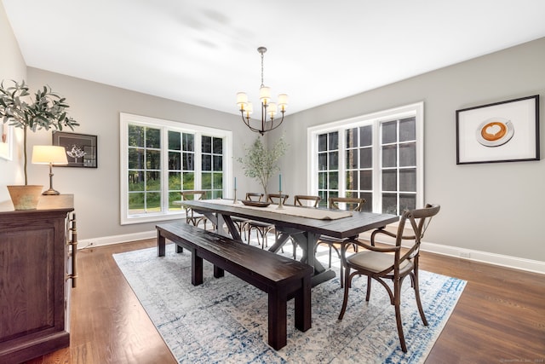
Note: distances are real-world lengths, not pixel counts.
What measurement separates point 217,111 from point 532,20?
4779 millimetres

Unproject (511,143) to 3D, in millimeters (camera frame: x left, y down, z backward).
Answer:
(-2860, -459, -2848)

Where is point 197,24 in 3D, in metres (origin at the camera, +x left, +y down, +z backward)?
(0.75, -1.59, -2.40)

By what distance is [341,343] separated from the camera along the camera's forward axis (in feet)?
5.15

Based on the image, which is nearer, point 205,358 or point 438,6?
point 205,358

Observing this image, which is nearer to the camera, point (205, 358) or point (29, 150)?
point (205, 358)

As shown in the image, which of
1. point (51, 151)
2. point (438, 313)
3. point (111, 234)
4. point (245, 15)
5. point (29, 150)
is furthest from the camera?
point (111, 234)

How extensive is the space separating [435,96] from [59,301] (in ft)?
15.2

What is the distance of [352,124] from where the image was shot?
14.6 ft

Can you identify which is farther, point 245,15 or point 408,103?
point 408,103

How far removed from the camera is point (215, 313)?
1923 millimetres

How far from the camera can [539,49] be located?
8.80 feet

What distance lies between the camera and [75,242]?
2387 mm

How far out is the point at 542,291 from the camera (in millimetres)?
2264

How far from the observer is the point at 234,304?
205 centimetres

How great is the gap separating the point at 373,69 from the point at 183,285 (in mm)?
3657

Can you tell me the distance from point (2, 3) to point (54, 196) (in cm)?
184

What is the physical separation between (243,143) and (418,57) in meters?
3.75

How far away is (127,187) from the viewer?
13.4ft

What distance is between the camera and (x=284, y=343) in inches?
60.9

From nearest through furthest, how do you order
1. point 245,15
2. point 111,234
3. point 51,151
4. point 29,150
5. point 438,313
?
point 438,313 < point 245,15 < point 51,151 < point 29,150 < point 111,234

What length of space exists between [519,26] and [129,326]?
4.57m

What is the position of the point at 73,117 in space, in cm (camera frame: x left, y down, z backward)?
(302, -98, -361)
